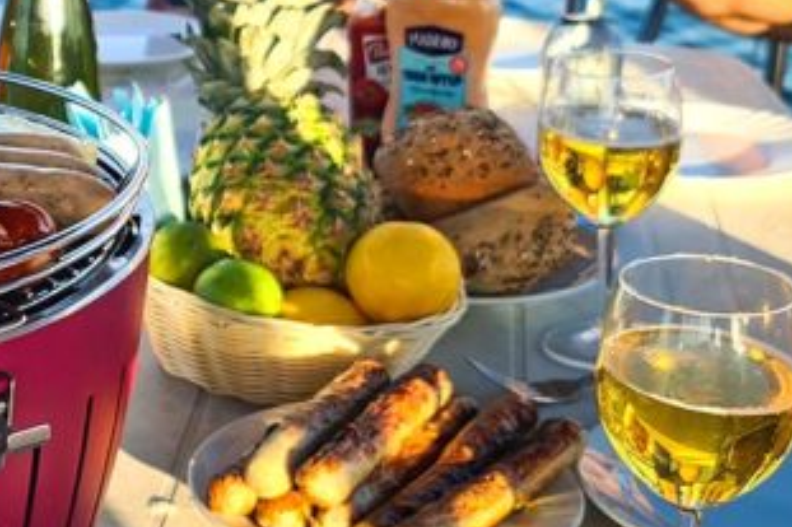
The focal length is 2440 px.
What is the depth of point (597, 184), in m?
1.476
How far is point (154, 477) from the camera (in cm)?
130.7
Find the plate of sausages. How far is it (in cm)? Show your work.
Pixel: (396, 482)
Edges: (187, 477), (574, 482)
Span in pixels = √((574 − 187)² + (482 − 477)²) = 387 px
Actual span ≈ 19.3 cm
Depth = focal length × actual span ÷ span in pixels = 2440 × 19.3 ÷ 387 = 121.7 cm
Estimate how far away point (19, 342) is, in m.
1.018
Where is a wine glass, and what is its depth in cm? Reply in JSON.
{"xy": [699, 444], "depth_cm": 109.6}
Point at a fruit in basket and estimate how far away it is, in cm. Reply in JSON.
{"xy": [273, 103], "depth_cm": 150.5}
